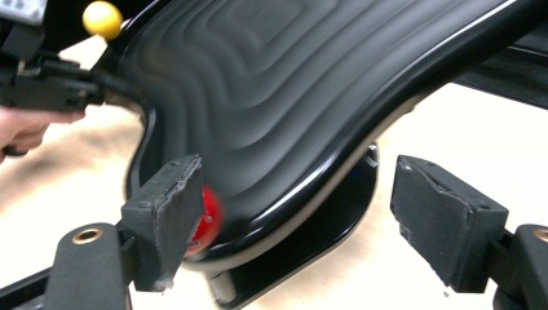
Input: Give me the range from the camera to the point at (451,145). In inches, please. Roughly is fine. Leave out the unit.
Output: 13
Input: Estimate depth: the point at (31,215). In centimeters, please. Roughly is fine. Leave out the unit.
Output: 29
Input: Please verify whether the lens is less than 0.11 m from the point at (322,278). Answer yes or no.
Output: No
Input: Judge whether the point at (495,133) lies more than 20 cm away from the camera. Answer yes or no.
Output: Yes
